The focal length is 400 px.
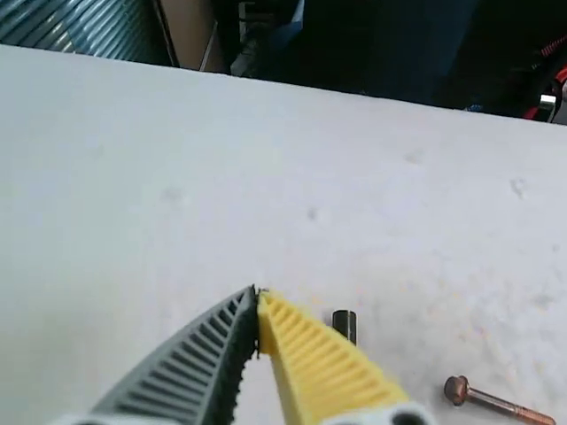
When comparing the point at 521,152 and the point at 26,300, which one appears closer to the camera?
the point at 26,300

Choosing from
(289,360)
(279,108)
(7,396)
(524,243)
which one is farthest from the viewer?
(279,108)

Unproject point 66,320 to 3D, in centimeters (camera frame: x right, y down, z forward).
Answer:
(-16.1, 7.8, 29.6)

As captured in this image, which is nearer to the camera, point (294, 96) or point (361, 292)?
point (361, 292)

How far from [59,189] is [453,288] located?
1.181ft

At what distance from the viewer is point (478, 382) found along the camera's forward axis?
28.0cm

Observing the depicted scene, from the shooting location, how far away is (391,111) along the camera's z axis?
18.49 inches

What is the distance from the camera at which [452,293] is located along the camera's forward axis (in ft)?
1.048

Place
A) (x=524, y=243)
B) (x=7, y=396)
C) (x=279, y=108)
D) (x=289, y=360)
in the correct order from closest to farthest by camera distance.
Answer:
(x=289, y=360)
(x=7, y=396)
(x=524, y=243)
(x=279, y=108)

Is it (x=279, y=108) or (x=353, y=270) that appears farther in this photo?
(x=279, y=108)

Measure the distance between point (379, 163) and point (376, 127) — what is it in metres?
0.058

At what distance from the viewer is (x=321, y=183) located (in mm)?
394

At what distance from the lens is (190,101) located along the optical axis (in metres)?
0.481

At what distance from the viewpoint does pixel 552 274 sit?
33.2cm

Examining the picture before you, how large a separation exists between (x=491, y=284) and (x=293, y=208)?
176mm

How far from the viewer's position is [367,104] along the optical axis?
47.8 centimetres

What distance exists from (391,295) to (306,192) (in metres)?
0.126

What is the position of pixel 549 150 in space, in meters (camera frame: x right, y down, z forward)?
(0.282, -0.067, 0.427)

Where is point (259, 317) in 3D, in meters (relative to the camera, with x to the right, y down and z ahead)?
(-0.008, 0.031, 0.119)

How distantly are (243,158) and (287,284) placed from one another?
0.157 meters

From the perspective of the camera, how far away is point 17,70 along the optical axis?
523 mm

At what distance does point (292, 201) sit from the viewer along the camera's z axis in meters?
0.375

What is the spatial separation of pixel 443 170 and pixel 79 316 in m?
0.353
